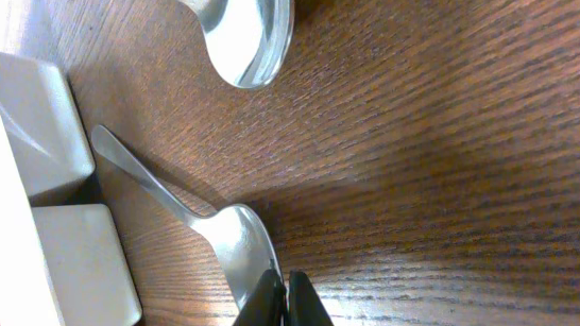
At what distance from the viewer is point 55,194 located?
21.3 cm

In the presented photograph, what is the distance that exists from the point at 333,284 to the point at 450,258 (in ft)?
0.13

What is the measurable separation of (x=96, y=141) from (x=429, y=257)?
8.36 inches

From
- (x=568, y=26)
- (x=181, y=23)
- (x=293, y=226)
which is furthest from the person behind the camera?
(x=181, y=23)

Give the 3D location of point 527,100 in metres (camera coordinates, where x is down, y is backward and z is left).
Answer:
(-0.012, -0.067, -0.046)

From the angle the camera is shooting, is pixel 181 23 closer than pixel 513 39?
No

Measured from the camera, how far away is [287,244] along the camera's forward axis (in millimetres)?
120

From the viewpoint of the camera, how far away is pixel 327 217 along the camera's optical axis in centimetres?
10.6

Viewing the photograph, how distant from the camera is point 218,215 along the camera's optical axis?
0.464 ft

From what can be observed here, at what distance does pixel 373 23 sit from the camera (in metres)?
0.09

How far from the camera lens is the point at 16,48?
32.4 cm

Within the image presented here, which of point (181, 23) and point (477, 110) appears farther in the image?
point (181, 23)

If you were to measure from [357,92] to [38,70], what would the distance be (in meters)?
0.23

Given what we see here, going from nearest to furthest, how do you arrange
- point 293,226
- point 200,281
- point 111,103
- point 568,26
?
point 568,26
point 293,226
point 200,281
point 111,103

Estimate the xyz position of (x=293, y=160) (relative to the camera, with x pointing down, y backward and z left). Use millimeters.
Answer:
(-1, -111, -1)

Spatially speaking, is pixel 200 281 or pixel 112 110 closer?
pixel 200 281

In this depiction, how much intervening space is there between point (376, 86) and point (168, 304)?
0.572 feet

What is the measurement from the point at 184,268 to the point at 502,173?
5.92 inches

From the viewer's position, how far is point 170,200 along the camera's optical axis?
0.17 m

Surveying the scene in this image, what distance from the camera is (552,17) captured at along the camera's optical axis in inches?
2.47

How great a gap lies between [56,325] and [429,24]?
8.34 inches

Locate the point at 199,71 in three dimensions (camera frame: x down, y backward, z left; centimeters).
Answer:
(-3.6, -13.6, 3.6)

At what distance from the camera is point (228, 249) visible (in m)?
0.14
